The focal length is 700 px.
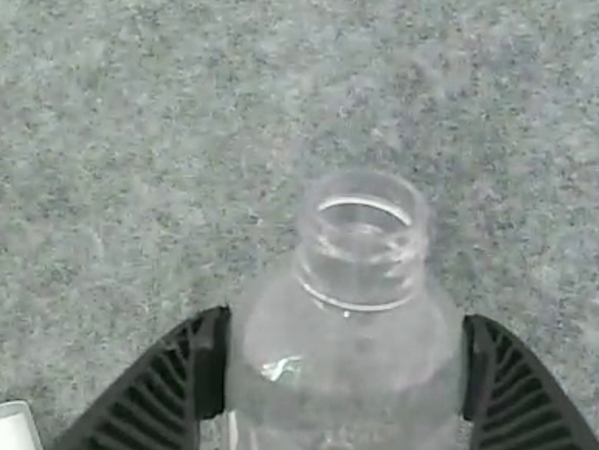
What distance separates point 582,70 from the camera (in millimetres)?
261

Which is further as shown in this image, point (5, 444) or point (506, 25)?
point (506, 25)

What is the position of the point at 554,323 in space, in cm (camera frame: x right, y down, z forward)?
(8.4, 3.3, 22.5)

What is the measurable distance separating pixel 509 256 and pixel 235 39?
0.13 m

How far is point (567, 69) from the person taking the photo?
0.26 metres

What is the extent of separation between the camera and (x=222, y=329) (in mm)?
127

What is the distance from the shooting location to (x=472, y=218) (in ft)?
0.79

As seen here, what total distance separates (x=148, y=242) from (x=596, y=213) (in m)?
0.16

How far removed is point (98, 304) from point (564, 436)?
17.4cm

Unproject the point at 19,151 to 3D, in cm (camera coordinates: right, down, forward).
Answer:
(-10.0, -2.6, 26.1)

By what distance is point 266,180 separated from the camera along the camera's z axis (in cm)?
25.0

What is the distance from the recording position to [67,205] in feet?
0.82

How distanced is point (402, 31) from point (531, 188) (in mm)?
81

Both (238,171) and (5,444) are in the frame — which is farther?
(238,171)

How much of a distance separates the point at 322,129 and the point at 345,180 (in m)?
0.02

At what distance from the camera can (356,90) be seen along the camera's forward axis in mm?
263

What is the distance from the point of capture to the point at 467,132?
25.3 cm

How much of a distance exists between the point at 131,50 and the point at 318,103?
7.6cm

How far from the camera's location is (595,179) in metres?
0.24

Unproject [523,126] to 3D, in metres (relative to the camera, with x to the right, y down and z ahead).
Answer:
(0.083, -0.037, 0.253)

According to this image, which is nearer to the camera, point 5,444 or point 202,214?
point 5,444
